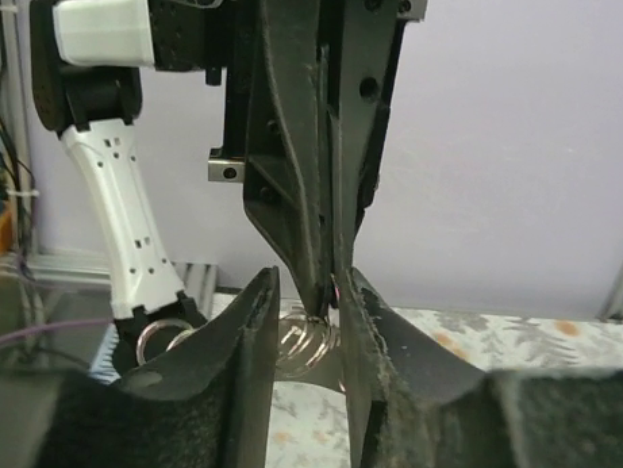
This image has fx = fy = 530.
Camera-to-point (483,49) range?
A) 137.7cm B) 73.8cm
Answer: B) 73.8cm
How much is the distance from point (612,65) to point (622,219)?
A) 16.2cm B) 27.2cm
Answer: B) 27.2cm
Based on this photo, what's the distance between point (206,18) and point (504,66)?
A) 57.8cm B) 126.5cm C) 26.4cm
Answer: A) 57.8cm
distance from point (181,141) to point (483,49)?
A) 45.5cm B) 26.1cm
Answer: A) 45.5cm
